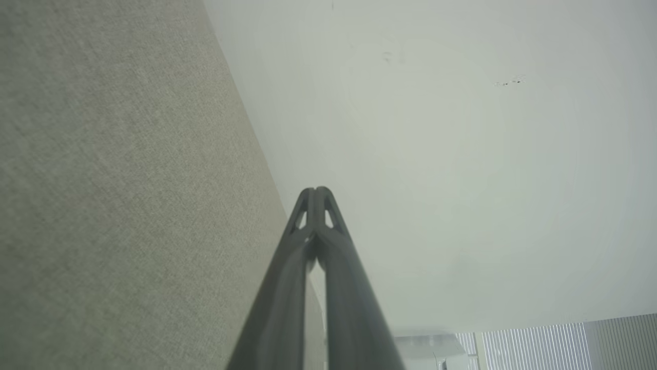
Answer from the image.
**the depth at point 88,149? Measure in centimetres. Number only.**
13.8

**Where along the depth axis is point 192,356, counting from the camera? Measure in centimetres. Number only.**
18.9

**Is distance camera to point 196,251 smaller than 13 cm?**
No.

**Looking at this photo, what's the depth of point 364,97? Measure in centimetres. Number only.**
55.0

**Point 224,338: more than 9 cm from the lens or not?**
Yes.

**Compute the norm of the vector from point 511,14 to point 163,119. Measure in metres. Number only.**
0.592

